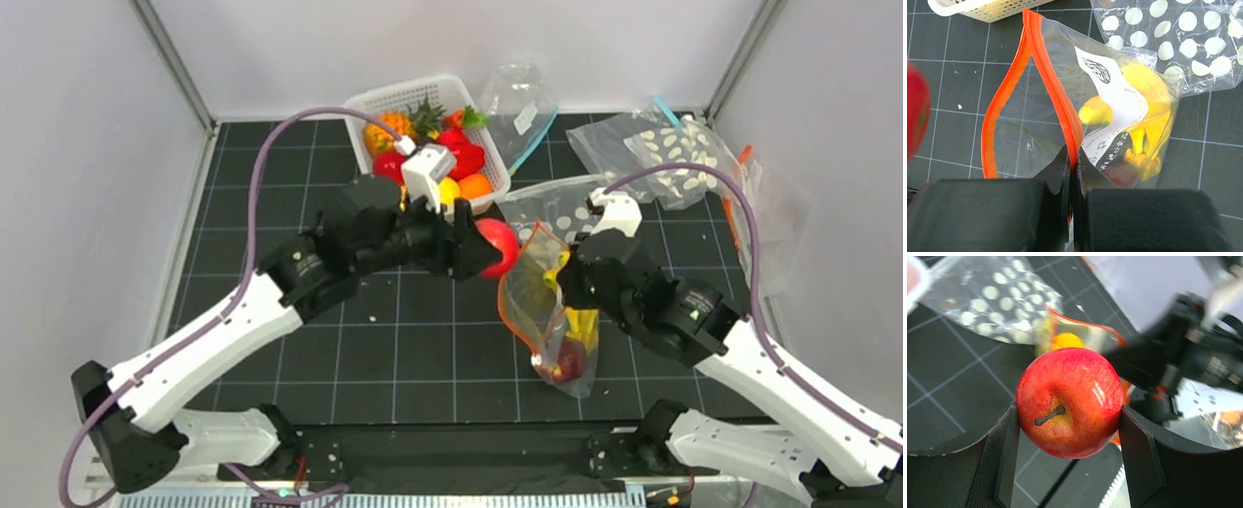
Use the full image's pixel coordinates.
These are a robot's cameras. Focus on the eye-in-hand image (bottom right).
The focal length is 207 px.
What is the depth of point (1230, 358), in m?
0.19
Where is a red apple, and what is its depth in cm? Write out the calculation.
Position in the image: (1069, 398)
Edges: (1069, 348), (1069, 458)
Span in pixels = 458 - 348 = 110 px
Actual span ~ 7.3 cm
Distance = focal length * actual span / span in pixels = 207 * 7.3 / 110 = 13.7 cm
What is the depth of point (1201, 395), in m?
0.42
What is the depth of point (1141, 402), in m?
0.52
